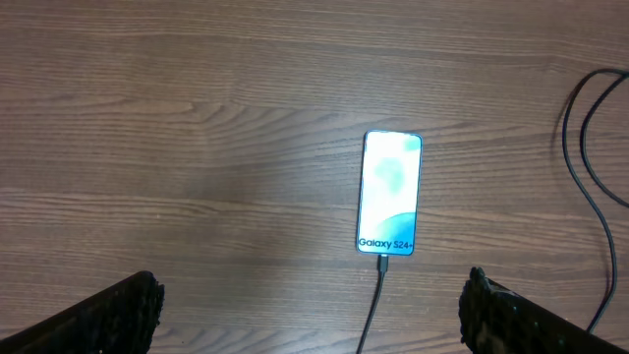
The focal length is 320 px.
Okay, and how long is the phone at pixel (391,155)? In cm, please. Tell me briefly.
15.8 cm end to end.
Give me the depth of the phone at pixel (391,155). In cm, please. Tell me briefly.
Close to 41.3 cm.
Would you say the phone at pixel (391,155) is wider than 20 cm? Return a boolean.
False
